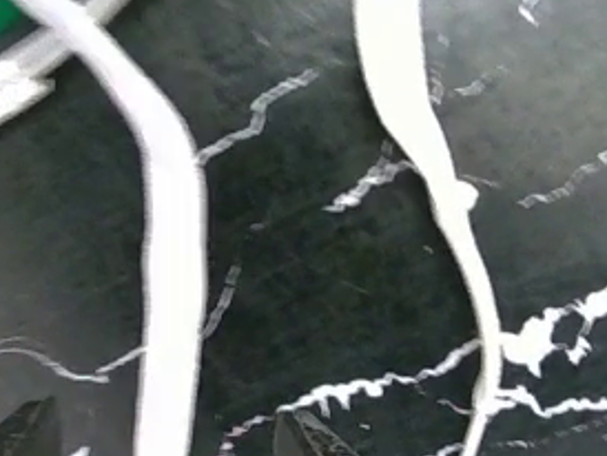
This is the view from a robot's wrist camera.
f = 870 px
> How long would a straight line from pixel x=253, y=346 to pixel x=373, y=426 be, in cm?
That's roughly 3 centimetres.
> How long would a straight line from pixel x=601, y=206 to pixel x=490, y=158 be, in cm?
That's roughly 2 centimetres.
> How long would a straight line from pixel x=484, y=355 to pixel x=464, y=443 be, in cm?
That's roughly 2 centimetres.
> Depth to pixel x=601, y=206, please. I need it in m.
0.16 metres from the camera.
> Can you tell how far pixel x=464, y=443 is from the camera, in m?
Pixel x=464, y=443 sits about 0.17 metres away.
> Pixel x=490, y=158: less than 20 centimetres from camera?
Yes
